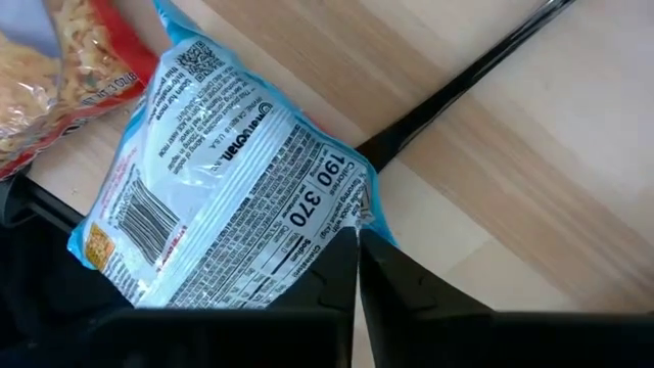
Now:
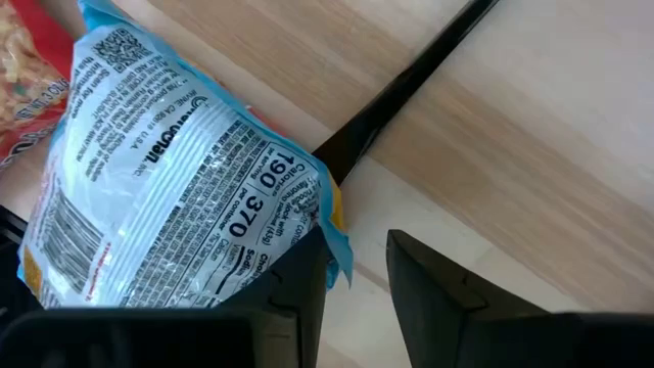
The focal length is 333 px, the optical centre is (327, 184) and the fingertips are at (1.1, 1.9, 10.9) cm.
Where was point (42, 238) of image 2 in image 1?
[116, 218]
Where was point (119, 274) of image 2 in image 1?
[191, 252]
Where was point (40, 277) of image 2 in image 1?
[111, 250]
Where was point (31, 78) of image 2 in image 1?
[102, 71]
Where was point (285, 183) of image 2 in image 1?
[341, 183]
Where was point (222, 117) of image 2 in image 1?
[285, 121]
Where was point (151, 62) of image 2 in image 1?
[225, 73]
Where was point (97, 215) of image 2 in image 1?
[176, 202]
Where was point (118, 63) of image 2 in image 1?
[198, 73]
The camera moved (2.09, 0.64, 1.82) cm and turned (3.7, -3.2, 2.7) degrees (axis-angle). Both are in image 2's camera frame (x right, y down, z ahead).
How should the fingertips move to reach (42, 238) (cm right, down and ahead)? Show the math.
Match in image 1: (116, 218)
Lens distortion: small
With the camera's turn undone = (116, 218) rotated by (-3.7, 3.2, -2.7) degrees = (142, 248)
Parallax in x = 142 - 42 = 100 px
Pixels from centre = 142 - 327 = -185 px
Depth = (focal length * move right - pixels from centre * move ahead) / parallax = (333 * 2.09 - (-185) * 1.82) / 100 = (695.97 - (-336.7)) / 100 = 1032.67 / 100 = 10.3 cm
Right of the camera = (x - centre x) * depth / focal length = (42 - 327) * 10.3 / 333 = -8.8 cm
Down from the camera = (y - centre y) * depth / focal length = (238 - 184) * 10.3 / 333 = 1.7 cm
Offset = (right, down, depth) - fingertips = (-8.8, 1.7, 10.3) - (1.1, 1.9, 10.9) = (-9.9, -0.2, -0.6) cm
Would closing now pinch that exact spot? no
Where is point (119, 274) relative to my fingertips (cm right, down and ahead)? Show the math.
Match in image 1: (191, 252)
Lens distortion: small
With the camera's turn undone = (191, 252) rotated by (-3.7, 3.2, -2.7) degrees = (214, 279)
Parallax in x = 214 - 119 = 95 px
Pixels from centre = 214 - 327 = -113 px
Depth = (focal length * move right - pixels from centre * move ahead) / parallax = (333 * 2.09 - (-113) * 1.82) / 95 = (695.97 - (-205.66)) / 95 = 901.63 / 95 = 9.5 cm
Right of the camera = (x - centre x) * depth / focal length = (119 - 327) * 9.5 / 333 = -5.9 cm
Down from the camera = (y - centre y) * depth / focal length = (274 - 184) * 9.5 / 333 = 2.6 cm
Offset = (right, down, depth) - fingertips = (-5.9, 2.6, 9.5) - (1.1, 1.9, 10.9) = (-7.0, 0.7, -1.4) cm
Would closing now pinch that exact spot? no
